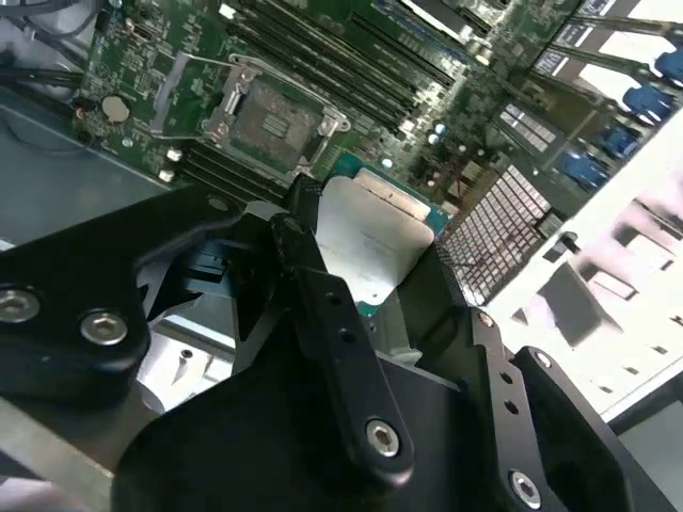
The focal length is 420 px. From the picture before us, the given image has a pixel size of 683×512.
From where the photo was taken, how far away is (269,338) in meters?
0.094

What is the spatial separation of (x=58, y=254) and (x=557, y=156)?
9.57 inches

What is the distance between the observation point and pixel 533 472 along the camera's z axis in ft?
0.240

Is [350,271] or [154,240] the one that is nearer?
[154,240]

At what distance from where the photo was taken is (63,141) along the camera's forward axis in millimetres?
335

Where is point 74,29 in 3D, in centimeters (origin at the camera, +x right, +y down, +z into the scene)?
(-20.1, -16.9, 31.6)

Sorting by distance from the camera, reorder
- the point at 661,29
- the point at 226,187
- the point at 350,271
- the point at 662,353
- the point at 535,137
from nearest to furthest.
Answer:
the point at 350,271 < the point at 661,29 < the point at 535,137 < the point at 226,187 < the point at 662,353

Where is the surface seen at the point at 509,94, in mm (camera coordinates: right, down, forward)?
(129, -121, 320)

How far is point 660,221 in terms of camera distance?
1.268 ft

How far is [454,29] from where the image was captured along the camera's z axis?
238mm

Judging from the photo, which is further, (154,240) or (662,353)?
(662,353)

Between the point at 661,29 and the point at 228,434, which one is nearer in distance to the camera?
the point at 228,434

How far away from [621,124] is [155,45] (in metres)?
0.311

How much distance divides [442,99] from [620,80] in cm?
13.1

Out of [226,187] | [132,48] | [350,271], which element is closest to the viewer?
[350,271]

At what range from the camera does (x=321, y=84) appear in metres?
0.321

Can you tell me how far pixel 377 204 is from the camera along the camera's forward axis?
0.146 meters

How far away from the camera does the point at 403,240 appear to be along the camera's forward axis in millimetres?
152

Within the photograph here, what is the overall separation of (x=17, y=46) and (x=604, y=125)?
0.416 m

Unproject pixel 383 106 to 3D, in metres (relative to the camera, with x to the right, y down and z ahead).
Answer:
(0.034, -0.114, 0.329)

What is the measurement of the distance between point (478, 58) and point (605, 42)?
0.123 m

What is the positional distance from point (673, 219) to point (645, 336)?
6.20 inches

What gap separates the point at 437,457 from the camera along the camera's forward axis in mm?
75
